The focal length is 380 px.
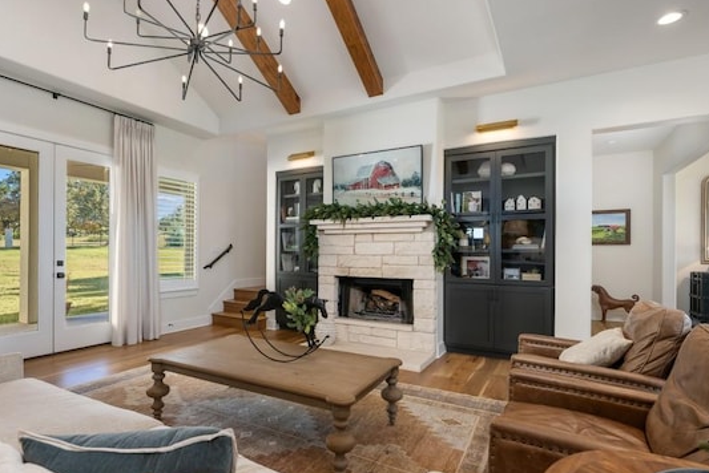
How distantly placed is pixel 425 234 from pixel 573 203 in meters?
1.55

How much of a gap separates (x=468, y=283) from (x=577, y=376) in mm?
2534

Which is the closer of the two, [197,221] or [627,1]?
[627,1]

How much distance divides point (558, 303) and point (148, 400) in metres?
4.04

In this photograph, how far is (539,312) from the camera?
421 centimetres

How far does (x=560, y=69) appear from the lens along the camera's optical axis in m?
3.99

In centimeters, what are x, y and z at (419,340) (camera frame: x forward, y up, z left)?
(439, -120, -74)

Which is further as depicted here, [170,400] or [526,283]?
[526,283]

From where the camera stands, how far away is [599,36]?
343cm

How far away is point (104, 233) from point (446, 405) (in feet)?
14.6

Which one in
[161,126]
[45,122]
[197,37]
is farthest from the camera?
[161,126]

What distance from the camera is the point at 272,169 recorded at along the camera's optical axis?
6.03m

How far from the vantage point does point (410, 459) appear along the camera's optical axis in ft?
7.18

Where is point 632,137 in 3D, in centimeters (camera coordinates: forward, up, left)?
(599, 145, -411)

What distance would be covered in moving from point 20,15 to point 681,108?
20.8 feet

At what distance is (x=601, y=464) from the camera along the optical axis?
116cm

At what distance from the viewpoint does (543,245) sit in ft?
14.3

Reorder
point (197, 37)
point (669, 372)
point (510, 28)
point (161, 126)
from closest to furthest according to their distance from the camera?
point (669, 372) < point (197, 37) < point (510, 28) < point (161, 126)

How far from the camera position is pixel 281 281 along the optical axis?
5822 millimetres

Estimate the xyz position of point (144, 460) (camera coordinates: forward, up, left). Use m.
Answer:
(0.75, -0.46, 0.43)

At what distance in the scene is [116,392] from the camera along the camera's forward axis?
9.95 feet

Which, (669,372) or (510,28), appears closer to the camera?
(669,372)

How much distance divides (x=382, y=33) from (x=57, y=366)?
15.8 feet
